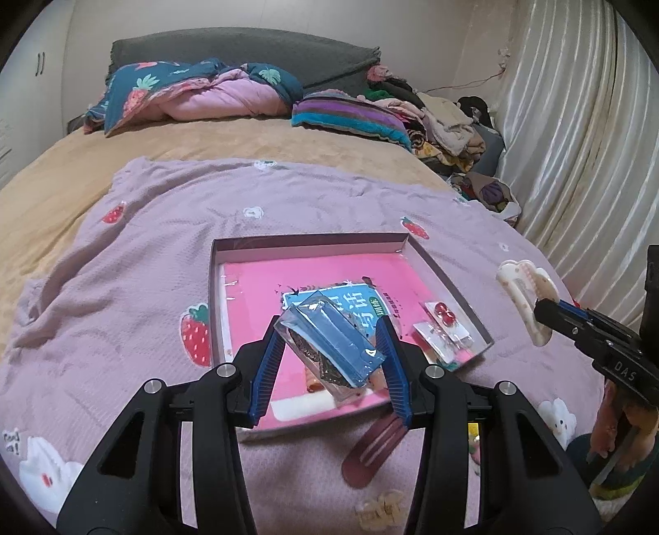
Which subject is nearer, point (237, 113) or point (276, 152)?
point (276, 152)

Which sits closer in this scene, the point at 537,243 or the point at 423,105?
the point at 537,243

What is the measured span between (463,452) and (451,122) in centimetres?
193.3

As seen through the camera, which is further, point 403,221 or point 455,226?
point 455,226

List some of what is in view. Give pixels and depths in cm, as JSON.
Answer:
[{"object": "pink-lined tray", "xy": [313, 241], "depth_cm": 34.8}]

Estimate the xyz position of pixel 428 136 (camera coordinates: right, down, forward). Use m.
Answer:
(0.692, -0.875, 1.511)

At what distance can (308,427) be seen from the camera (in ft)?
0.551

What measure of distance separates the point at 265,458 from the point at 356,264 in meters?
0.280

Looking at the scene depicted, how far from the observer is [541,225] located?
1.175 metres

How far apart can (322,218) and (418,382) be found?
384mm

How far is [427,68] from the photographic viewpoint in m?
1.663

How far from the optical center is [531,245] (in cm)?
56.7

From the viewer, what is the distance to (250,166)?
53.1cm

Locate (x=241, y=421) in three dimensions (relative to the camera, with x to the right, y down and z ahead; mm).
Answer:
(-26, 48, 63)

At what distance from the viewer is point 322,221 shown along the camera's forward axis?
43.0cm

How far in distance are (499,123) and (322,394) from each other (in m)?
2.208

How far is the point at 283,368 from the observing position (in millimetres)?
227

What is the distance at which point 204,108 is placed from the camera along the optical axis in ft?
2.838
